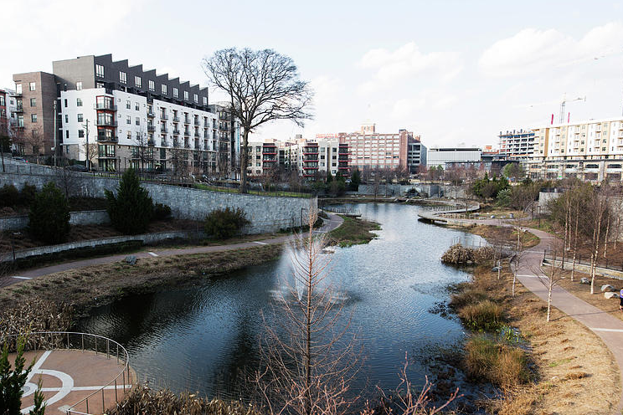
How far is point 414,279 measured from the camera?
25.6m

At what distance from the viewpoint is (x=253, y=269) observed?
2691 centimetres

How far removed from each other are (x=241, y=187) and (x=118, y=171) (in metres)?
13.1

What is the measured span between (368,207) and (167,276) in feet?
164

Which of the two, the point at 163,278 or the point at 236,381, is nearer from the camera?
the point at 236,381

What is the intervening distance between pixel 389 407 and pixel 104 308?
14301 millimetres

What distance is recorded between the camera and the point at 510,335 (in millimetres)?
17017

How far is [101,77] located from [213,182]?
73.6ft

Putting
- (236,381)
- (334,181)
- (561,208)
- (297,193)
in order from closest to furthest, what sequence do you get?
(236,381) → (561,208) → (297,193) → (334,181)

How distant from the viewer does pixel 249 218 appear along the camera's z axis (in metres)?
36.0

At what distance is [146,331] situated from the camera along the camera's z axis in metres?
16.6

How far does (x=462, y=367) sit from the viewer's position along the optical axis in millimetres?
14573

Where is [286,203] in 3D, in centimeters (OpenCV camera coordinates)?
(-246, -36, 3899)

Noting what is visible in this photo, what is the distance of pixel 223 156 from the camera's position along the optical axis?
72.0 metres

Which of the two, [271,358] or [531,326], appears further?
[531,326]

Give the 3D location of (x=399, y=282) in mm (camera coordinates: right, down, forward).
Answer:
(5326, 4566, 24826)

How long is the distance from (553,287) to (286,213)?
2325 cm

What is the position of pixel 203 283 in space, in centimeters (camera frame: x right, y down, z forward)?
(-650, 453, 2360)

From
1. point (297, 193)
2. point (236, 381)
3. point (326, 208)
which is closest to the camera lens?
point (236, 381)

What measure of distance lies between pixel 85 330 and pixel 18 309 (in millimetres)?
2849

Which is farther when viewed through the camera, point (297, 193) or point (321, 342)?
point (297, 193)

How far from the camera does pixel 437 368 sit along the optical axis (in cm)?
1438

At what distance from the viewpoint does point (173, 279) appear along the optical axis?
23.8 m
